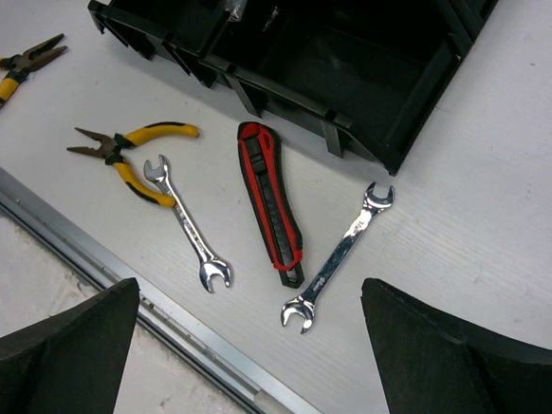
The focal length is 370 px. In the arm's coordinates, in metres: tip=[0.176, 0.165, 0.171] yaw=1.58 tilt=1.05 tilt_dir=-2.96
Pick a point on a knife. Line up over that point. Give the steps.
Knife: pixel (270, 202)
Going straight down, the gripper lands at: (311, 294)
Error right in the picture ≈ -0.031 m
Error up in the picture ≈ 0.079 m
Picture right, in the arm's axes = (cos(yaw), sin(yaw)) = (cos(1.58), sin(1.58)) = (-0.009, 1.000)
Picture up, in the arm's axes = (-sin(yaw), cos(yaw)) = (-1.000, -0.009)
Move = error right * picture right + error up * picture up = -0.031 * (-0.009, 1.000) + 0.079 * (-1.000, -0.009) = (-0.079, -0.032) m
New position = tip + move = (0.176, 0.165) + (-0.079, -0.032) = (0.097, 0.133) m
Distance to move = sqrt((-0.079)^2 + (-0.032)^2) = 0.085 m
Lined up to begin with (within 0.02 m)? 0.085 >= 0.02, so no
